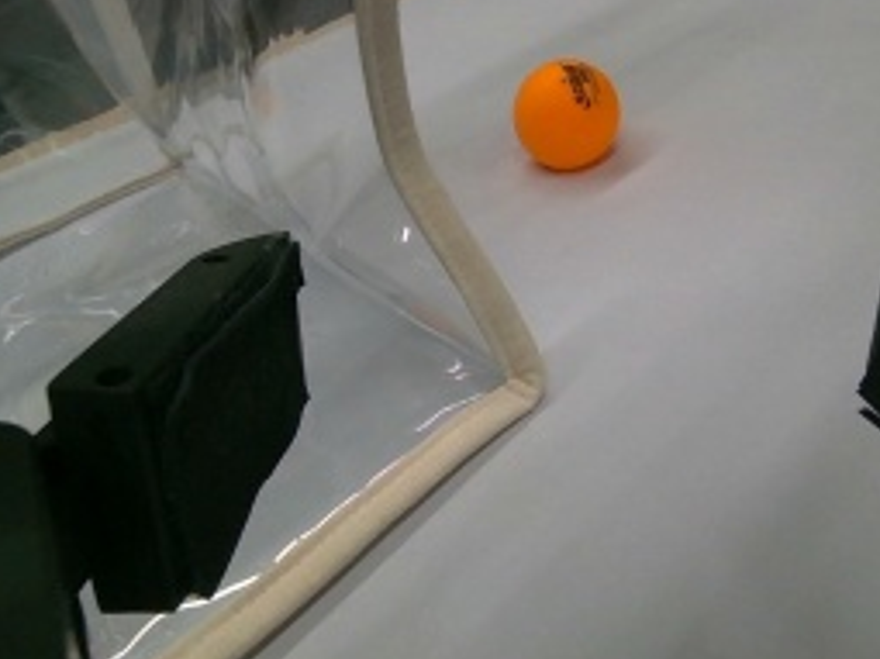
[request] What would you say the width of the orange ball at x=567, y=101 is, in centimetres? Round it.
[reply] 4
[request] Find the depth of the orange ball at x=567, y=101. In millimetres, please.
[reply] 265
